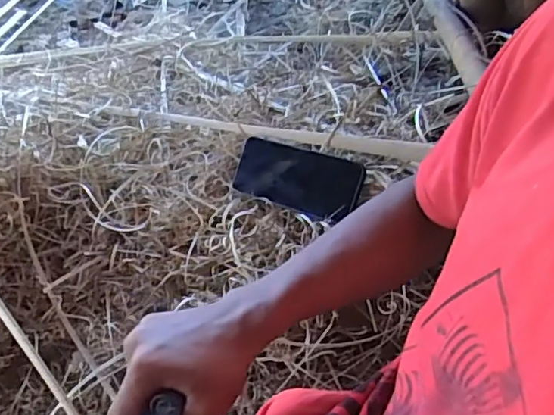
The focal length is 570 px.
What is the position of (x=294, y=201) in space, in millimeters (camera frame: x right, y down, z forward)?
(22, -8, 731)

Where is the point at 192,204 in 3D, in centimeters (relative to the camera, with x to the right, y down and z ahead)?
(-11.2, -0.5, 75.4)

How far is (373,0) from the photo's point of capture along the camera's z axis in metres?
1.275

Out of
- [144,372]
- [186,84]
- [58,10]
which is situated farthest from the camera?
[58,10]

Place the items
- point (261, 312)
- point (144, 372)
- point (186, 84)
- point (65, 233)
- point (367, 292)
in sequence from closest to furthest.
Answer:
point (144, 372)
point (261, 312)
point (367, 292)
point (65, 233)
point (186, 84)

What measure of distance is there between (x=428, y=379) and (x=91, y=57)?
94.8 cm

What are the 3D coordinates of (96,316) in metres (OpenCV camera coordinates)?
(-0.252, 0.153, 0.784)

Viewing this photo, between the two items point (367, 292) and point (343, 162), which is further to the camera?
point (343, 162)

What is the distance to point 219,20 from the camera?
126.9 cm

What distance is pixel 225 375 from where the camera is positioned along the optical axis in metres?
0.387

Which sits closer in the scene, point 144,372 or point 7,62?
point 144,372

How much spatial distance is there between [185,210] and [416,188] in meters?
0.373

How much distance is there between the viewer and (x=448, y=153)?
1.423 feet

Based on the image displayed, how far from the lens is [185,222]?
2.481 ft

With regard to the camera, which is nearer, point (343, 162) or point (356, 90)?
point (343, 162)

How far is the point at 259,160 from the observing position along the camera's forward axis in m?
0.761

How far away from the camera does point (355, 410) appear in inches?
15.77

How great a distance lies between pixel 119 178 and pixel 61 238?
12.0 centimetres

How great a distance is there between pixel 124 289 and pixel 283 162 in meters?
0.283

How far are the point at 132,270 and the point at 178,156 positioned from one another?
17.5 centimetres

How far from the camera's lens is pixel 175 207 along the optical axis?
2.529 feet

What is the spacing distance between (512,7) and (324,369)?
744mm

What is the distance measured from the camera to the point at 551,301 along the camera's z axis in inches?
9.34
